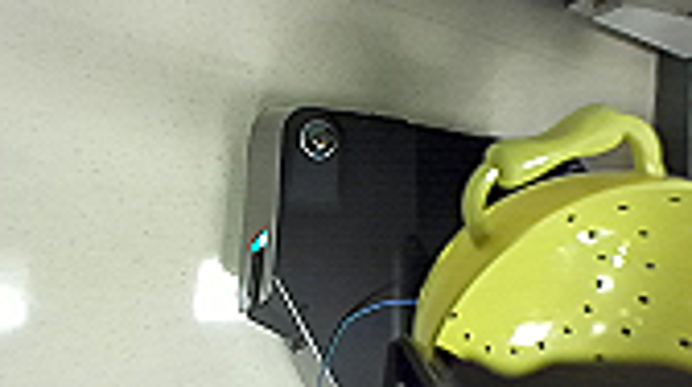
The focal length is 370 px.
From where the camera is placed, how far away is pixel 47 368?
2.235 ft

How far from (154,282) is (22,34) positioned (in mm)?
509

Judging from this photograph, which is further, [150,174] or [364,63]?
[364,63]

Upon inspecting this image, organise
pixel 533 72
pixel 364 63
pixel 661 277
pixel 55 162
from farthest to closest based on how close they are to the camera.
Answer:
pixel 533 72 → pixel 364 63 → pixel 55 162 → pixel 661 277

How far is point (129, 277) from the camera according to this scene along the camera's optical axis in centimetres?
72.6

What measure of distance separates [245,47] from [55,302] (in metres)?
0.61

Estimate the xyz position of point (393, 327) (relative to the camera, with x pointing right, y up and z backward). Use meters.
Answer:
(0.068, -0.193, -0.539)

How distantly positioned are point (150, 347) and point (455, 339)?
29.38 inches

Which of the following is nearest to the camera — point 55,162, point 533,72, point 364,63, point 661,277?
point 661,277

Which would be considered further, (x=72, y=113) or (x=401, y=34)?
(x=401, y=34)

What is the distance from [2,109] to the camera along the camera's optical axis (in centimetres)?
66.7

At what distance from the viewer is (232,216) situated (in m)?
0.79

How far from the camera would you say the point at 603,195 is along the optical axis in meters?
0.14

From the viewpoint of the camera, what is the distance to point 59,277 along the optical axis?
69.1 cm

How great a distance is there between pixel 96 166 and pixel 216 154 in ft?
0.71

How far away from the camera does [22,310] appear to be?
671mm

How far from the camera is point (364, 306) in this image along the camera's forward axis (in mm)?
547

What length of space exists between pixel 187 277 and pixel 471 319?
70.5cm

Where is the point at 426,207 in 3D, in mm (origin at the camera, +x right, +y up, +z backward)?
(141, -25, -654)

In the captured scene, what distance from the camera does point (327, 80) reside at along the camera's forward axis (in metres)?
0.86

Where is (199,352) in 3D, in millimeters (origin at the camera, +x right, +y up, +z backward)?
(-298, -323, -762)

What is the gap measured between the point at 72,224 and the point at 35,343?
0.729 feet

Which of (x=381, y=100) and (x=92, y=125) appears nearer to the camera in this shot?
(x=92, y=125)
